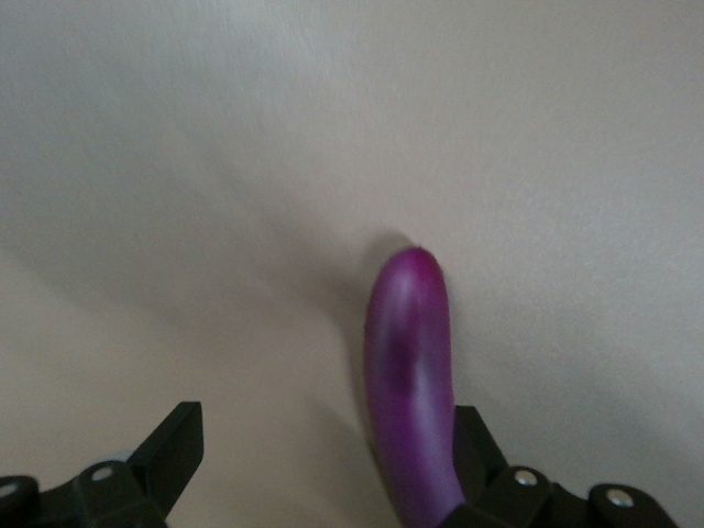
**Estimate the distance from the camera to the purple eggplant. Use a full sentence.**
Along the camera's viewing axis, the purple eggplant is 18.3 centimeters out.

